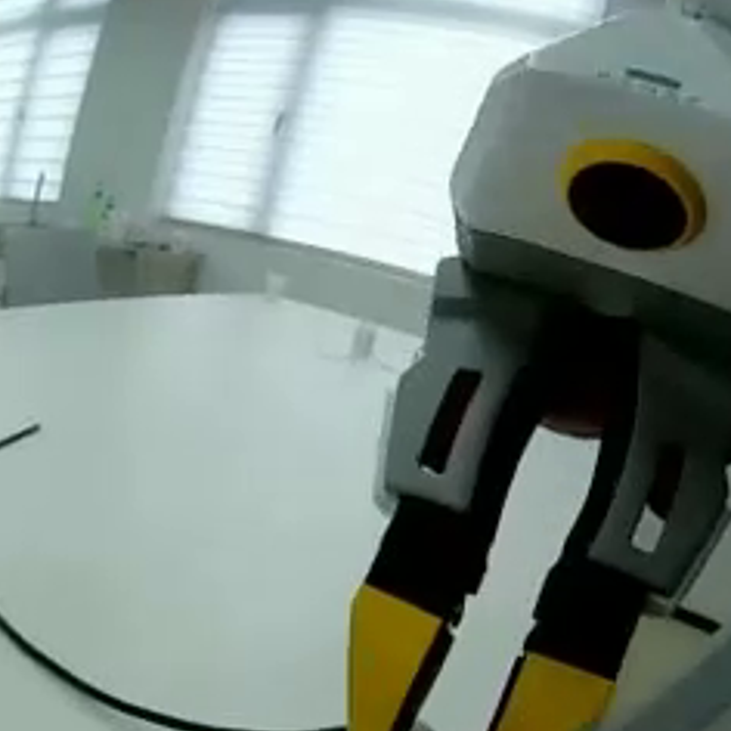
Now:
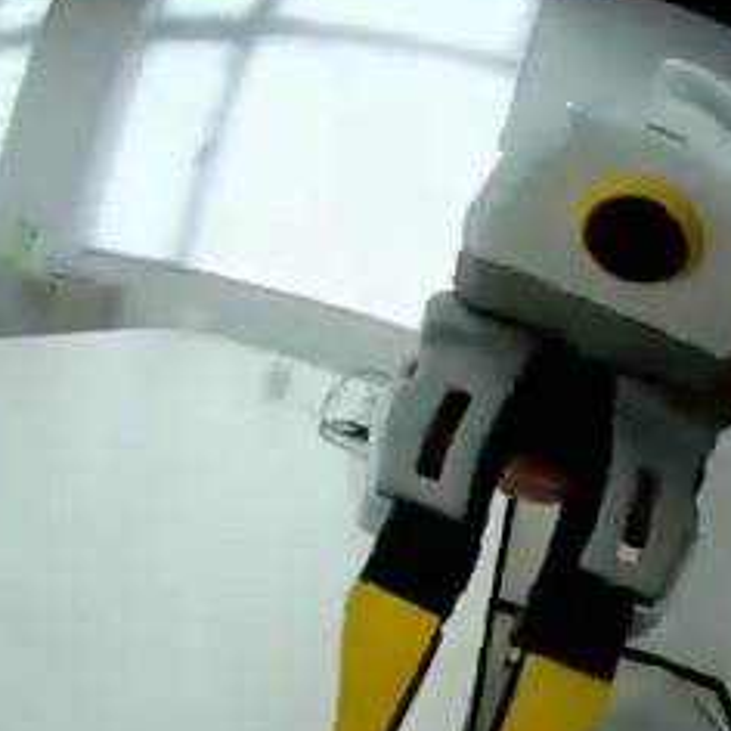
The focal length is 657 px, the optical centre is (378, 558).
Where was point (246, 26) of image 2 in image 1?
out of view
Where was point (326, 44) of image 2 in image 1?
[400, 15]
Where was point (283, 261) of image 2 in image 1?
[363, 229]
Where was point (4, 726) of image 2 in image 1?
[81, 644]
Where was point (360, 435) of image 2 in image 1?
hidden
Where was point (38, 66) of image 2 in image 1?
[108, 43]
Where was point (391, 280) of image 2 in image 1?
hidden
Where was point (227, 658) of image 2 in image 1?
[315, 588]
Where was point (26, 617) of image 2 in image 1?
[108, 544]
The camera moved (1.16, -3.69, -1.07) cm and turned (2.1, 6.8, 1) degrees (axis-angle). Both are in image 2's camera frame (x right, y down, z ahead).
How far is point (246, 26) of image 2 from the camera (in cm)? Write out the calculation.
Same point in image 1: out of view, so can't triangulate
Depth by eye ≈ 217.5 cm
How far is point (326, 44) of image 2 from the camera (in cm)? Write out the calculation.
Same point in image 1: (400, 15)
Lens distortion: too large to triangulate
Depth by eye ≈ 214.7 cm
